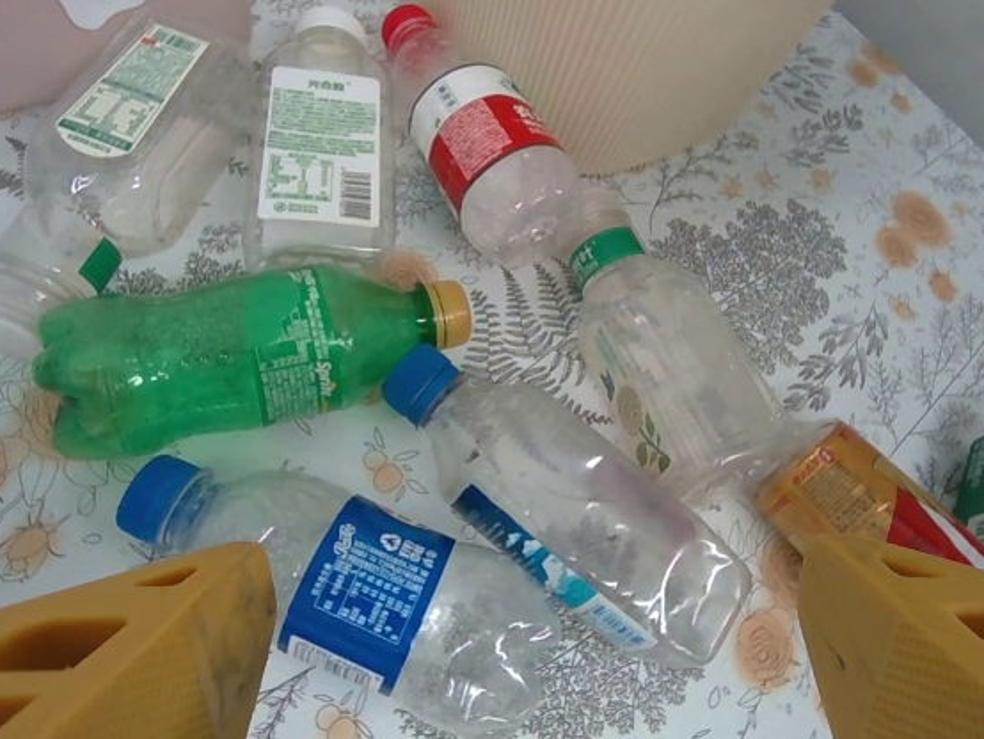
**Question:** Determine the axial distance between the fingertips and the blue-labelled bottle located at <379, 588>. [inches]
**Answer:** Roughly 3.8 inches.

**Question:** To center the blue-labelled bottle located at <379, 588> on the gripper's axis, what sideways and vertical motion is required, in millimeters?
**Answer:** It's 49 millimeters left and 107 millimeters down.

